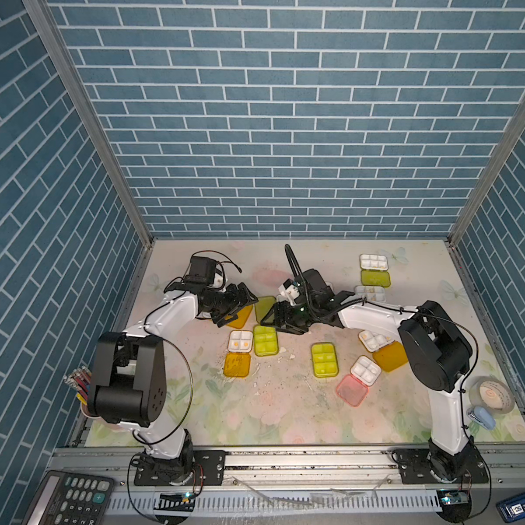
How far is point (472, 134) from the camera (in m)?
0.954
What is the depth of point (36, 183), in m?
0.723
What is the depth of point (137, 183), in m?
1.080
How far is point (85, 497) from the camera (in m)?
0.699
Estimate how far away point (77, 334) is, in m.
0.857
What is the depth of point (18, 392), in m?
0.669
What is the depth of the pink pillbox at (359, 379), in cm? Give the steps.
Physical size ≈ 14.5 cm
Opposite edges: (345, 401), (373, 357)
Size in the image = √((373 - 345)² + (401 - 357)²) = 52 px
Focal length ≈ 320 px
Distance = focal length × physical size / size in the image = 320 × 14.5 / 52 = 89.2 cm
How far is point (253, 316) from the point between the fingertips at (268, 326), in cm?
11.5
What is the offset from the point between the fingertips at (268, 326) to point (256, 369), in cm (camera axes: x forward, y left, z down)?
-0.6, 3.3, 12.2
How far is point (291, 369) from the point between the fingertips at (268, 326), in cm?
14.0
